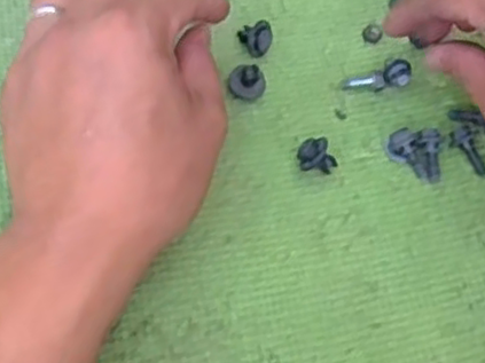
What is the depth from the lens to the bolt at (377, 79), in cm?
42.3
